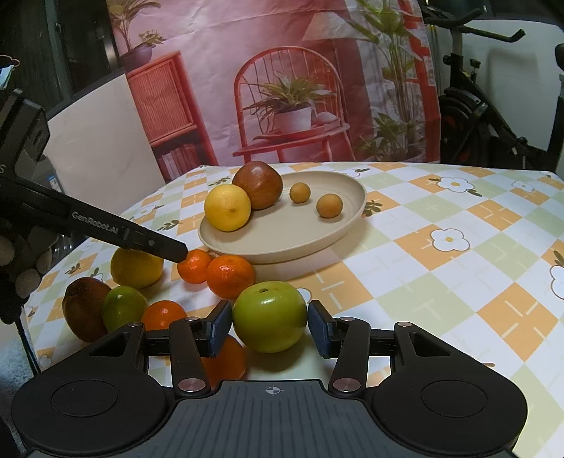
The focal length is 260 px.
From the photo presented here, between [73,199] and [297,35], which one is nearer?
[73,199]

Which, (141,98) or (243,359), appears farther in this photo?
(141,98)

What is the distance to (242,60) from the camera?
0.734m

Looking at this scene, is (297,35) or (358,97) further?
(358,97)

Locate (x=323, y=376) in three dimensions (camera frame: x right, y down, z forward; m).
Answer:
(0.032, 0.078, 0.142)

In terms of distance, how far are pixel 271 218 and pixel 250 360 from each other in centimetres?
18.9

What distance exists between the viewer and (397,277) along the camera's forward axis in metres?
0.191

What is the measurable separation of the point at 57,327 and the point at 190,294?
204 millimetres

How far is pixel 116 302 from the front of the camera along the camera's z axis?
7.41 inches

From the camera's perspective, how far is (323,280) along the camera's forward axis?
21.3 cm

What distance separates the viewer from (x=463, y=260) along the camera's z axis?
0.181 m

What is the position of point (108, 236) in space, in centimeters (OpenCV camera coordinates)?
(-10.5, -0.7, 14.8)

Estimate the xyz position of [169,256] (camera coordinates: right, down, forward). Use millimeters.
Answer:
(-85, 8, 210)

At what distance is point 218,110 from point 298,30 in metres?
0.424

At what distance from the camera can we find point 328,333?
9.8 cm

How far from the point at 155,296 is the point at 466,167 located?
0.481 meters

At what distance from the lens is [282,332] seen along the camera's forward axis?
12.9 centimetres

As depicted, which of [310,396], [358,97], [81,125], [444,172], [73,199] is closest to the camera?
[310,396]

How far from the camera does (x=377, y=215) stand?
27.5cm

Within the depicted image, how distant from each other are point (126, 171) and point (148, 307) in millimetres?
1181

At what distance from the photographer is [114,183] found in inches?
44.42

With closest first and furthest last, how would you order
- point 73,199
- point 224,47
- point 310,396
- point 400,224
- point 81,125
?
point 310,396
point 73,199
point 400,224
point 224,47
point 81,125

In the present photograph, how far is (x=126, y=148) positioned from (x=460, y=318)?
4.382 ft
